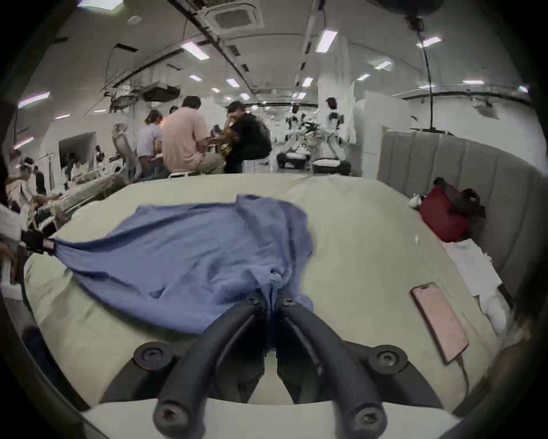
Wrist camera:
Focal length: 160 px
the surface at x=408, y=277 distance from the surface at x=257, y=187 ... 594mm
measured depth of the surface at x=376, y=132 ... 2217mm
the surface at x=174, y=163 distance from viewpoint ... 1290mm
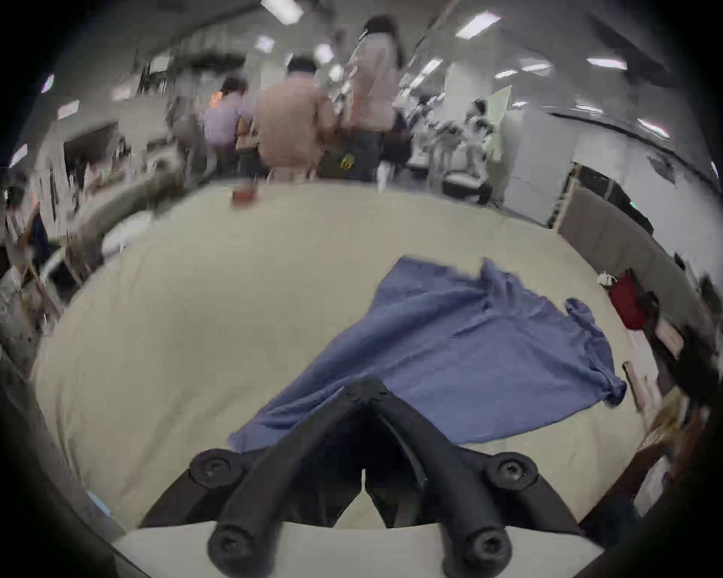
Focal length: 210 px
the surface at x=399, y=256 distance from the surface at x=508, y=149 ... 3458mm
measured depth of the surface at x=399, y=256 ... 452mm
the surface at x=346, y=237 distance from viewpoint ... 492mm
